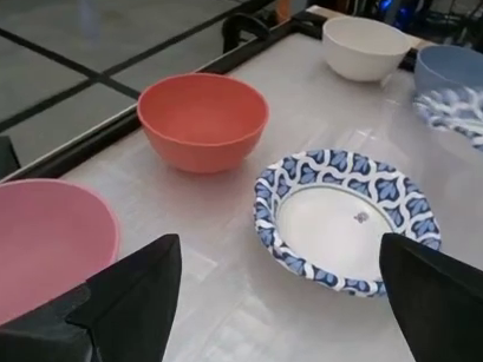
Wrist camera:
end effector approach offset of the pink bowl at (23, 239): 8 in.
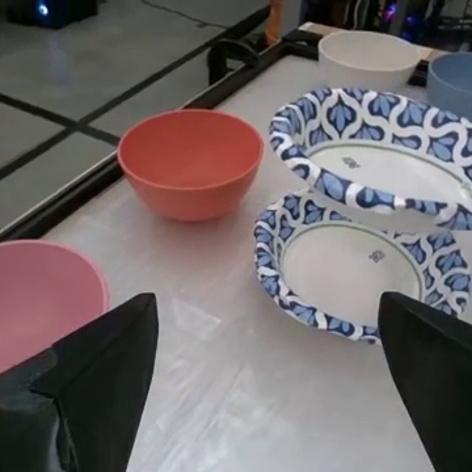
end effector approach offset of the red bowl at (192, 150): 16 in.
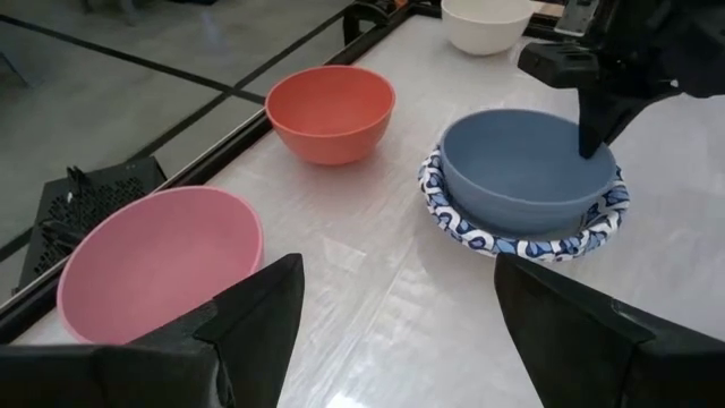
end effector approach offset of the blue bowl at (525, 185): 11 in.
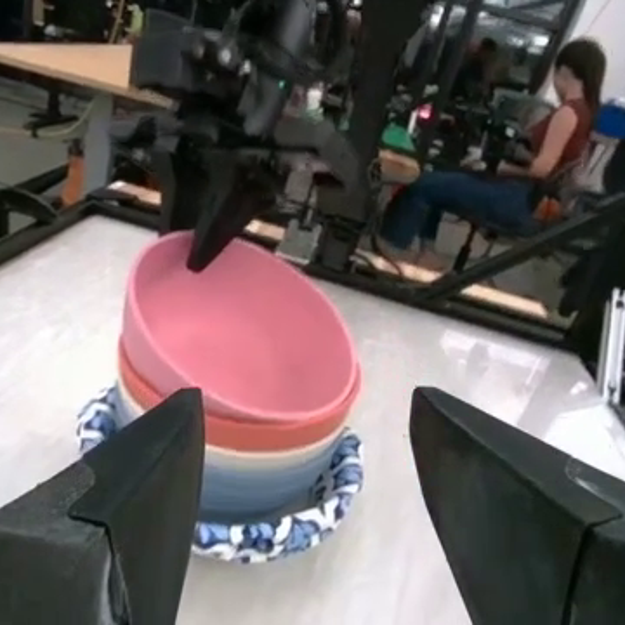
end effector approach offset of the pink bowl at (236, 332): 10 in.
